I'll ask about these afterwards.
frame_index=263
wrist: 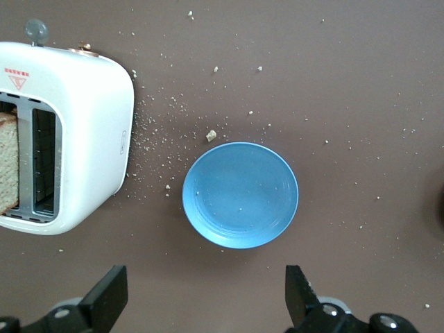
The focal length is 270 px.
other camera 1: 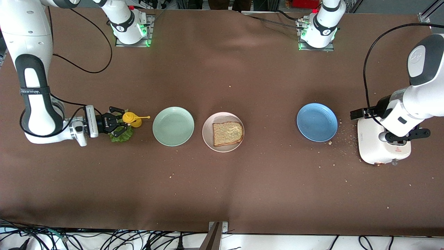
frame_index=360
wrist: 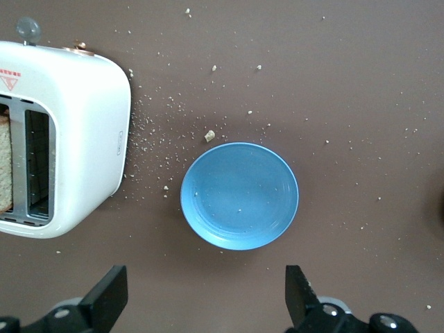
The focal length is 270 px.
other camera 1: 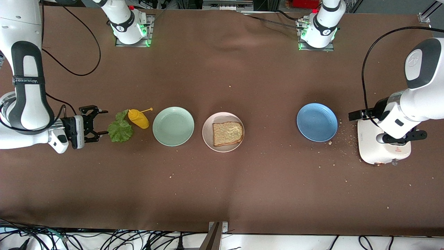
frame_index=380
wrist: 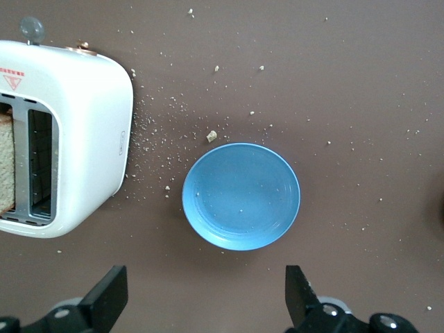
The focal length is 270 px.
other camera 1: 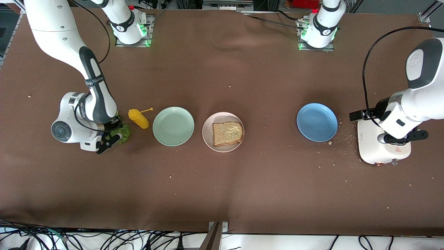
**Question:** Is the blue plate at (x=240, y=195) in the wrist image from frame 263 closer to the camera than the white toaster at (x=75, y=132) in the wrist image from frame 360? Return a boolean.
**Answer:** False

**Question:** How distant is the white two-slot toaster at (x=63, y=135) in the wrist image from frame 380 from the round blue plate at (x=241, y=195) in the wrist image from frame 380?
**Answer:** ~28.4 centimetres

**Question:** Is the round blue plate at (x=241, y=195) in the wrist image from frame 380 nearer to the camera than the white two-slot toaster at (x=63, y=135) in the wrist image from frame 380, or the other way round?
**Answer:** The white two-slot toaster

